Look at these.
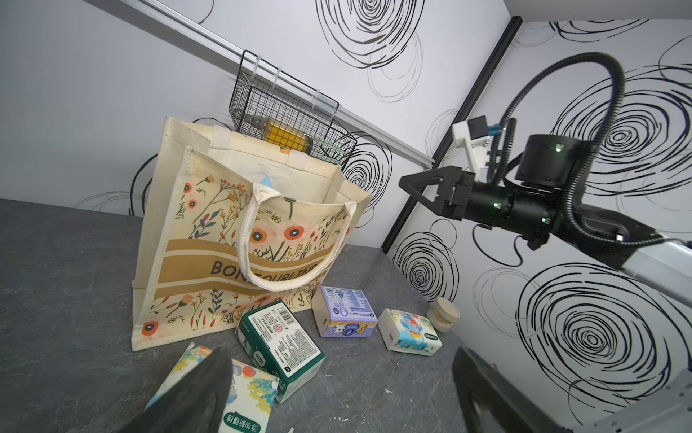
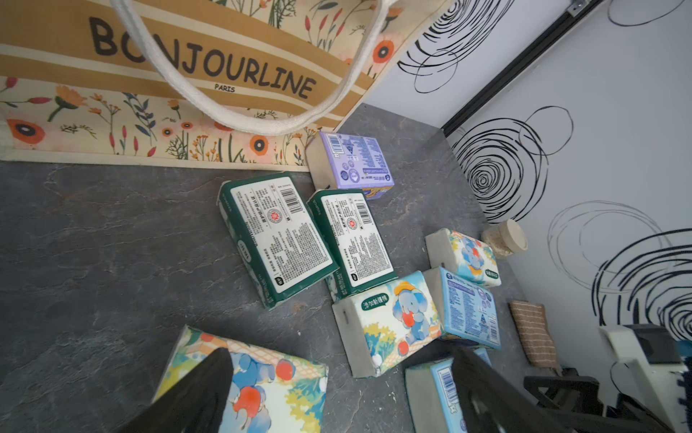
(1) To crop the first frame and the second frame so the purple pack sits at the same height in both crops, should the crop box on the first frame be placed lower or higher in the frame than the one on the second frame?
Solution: lower
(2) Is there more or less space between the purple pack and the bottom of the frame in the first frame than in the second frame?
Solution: less
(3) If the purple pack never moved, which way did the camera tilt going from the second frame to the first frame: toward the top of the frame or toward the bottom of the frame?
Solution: toward the top of the frame
